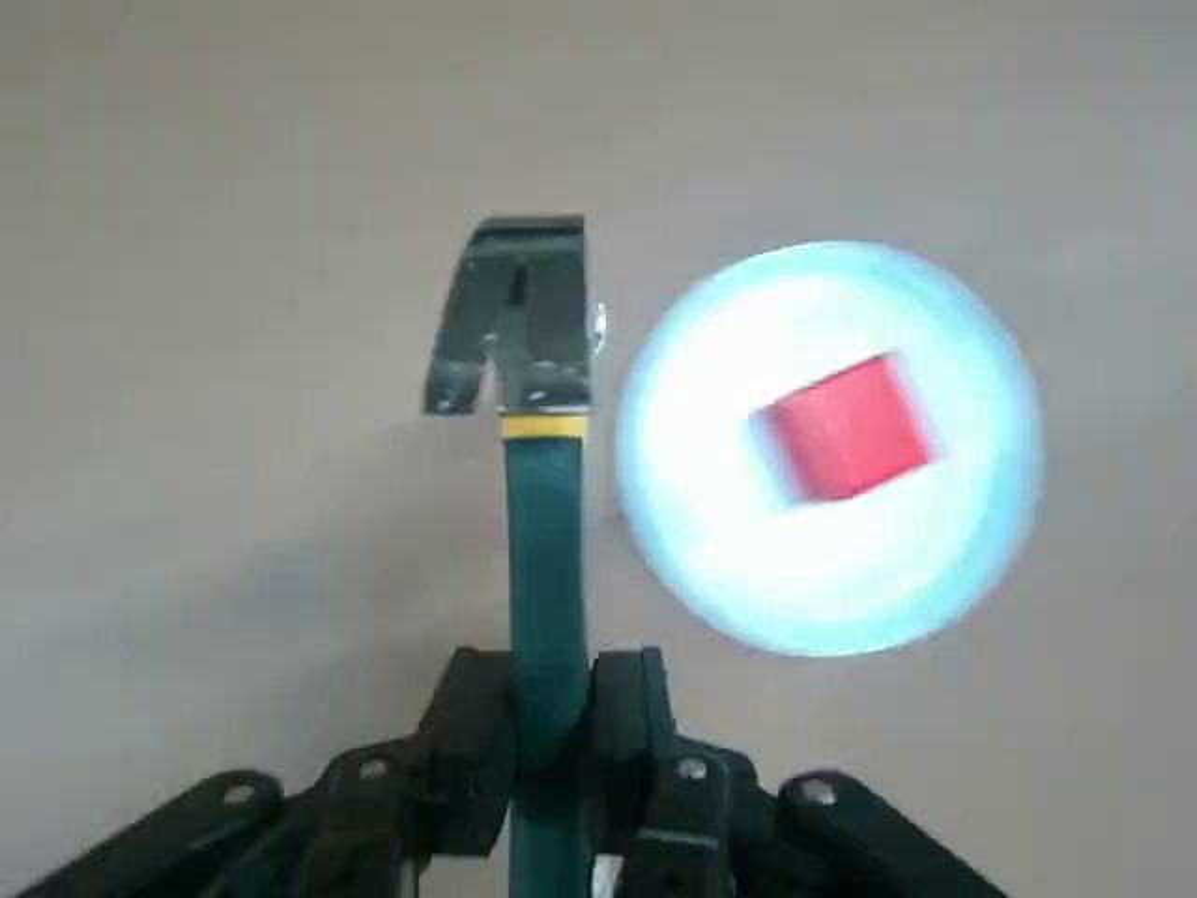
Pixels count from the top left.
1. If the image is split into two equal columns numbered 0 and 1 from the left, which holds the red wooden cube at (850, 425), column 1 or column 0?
Column 1
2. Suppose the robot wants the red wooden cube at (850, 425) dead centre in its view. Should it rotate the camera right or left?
Right
